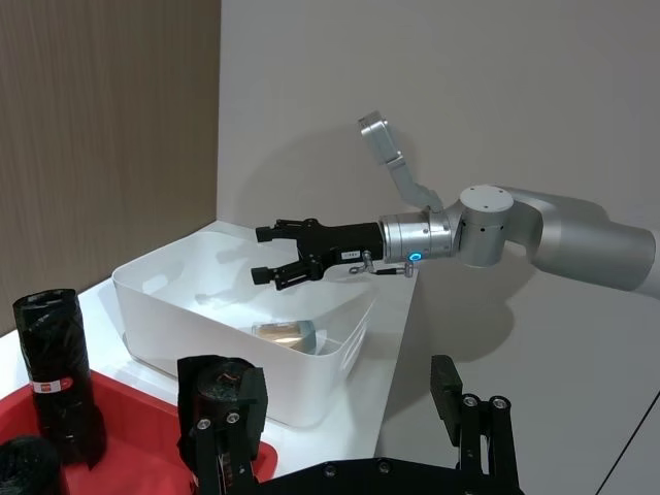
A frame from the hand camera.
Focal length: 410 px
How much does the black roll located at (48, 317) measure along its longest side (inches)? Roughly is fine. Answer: Roughly 6 inches at its longest.
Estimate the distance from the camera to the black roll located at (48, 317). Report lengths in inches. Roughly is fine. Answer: It's 13 inches away.
